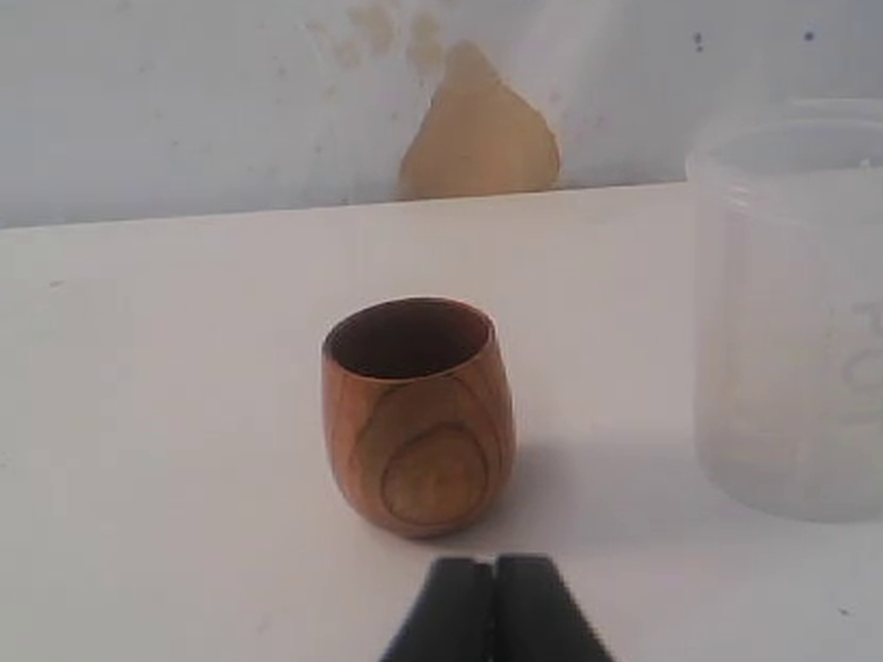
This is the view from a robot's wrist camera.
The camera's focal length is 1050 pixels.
(1) Seen from the camera, does reaching the wooden cup located at column 414, row 380 from its right put the hand between the frosted cup located at column 828, row 198 and the wooden cup located at column 414, row 380?
A. no B. yes
Solution: B. yes
(2) Which of the frosted cup located at column 828, row 198 or the wooden cup located at column 414, row 380 does not have the other one to its left, from the camera's view?
A. the frosted cup B. the wooden cup
Solution: B. the wooden cup
